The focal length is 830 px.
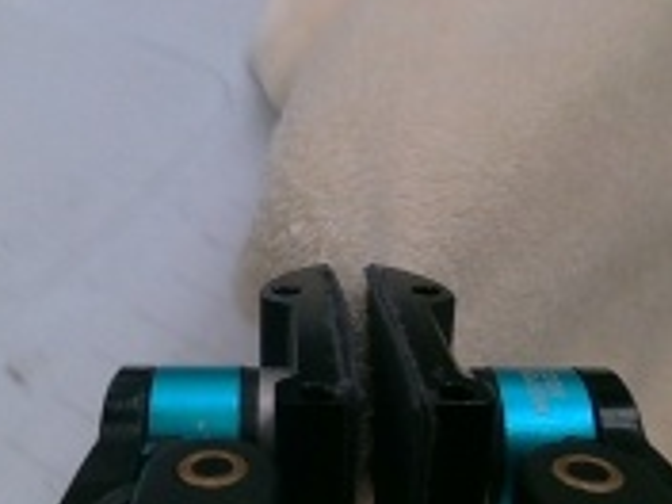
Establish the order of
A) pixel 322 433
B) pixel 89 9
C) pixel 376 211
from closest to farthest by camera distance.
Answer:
1. pixel 322 433
2. pixel 376 211
3. pixel 89 9

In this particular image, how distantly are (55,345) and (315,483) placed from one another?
202mm

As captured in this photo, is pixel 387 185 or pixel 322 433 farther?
pixel 387 185

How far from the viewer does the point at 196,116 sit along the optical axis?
0.341 metres

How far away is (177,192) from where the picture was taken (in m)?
0.311

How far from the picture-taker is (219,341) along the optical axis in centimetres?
26.4

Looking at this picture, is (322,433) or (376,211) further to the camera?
(376,211)

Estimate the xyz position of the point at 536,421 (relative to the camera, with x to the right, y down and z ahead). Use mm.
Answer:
(19, 17, 81)

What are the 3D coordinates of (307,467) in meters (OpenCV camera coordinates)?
(-0.003, 0.021, 0.080)

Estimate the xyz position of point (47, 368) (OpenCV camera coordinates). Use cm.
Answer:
(-9.2, 3.7, 25.5)

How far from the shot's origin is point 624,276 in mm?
193

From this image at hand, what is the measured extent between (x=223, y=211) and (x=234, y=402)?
0.224 metres

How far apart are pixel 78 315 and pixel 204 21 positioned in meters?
0.175

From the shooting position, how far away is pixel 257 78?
0.357 metres

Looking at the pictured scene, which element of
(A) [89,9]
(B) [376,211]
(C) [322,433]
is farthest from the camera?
(A) [89,9]

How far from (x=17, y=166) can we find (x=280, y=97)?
0.353 ft

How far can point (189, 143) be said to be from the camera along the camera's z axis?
0.330 metres

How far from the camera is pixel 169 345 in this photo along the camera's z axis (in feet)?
0.862

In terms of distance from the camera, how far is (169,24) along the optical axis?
0.386 metres

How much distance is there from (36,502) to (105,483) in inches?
6.68

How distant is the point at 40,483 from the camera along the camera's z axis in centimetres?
22.9

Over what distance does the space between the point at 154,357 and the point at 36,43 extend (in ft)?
0.622
